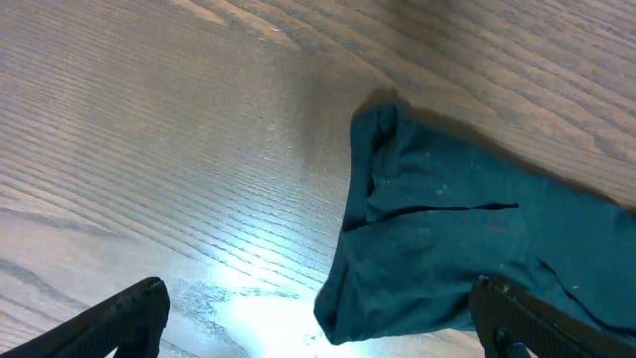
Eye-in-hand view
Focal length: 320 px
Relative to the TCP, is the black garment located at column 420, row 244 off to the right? Yes.
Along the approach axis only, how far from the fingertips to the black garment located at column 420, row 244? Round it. 13 centimetres.
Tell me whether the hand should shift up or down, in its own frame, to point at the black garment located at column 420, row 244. Down.
